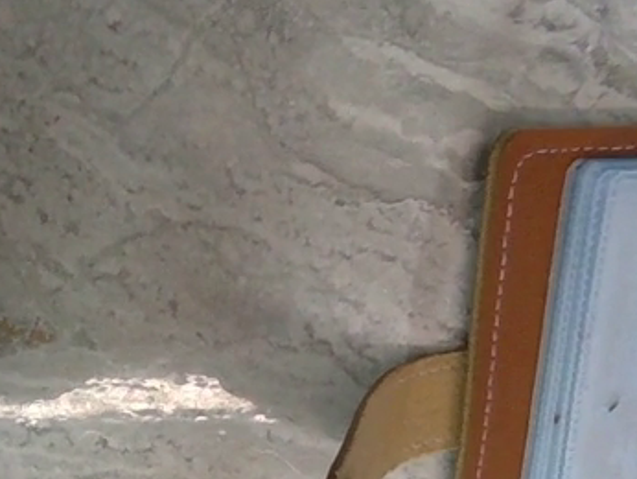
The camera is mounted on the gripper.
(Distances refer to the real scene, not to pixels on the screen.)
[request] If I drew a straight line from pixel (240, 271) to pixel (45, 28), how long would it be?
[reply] 46 mm
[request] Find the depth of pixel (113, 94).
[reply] 105 mm
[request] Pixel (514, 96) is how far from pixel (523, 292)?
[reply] 34 mm
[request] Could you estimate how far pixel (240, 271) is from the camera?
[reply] 119 mm
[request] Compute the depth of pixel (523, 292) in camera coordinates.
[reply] 132 mm
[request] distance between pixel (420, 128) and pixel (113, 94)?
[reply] 50 mm
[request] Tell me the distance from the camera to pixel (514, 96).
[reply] 126 mm
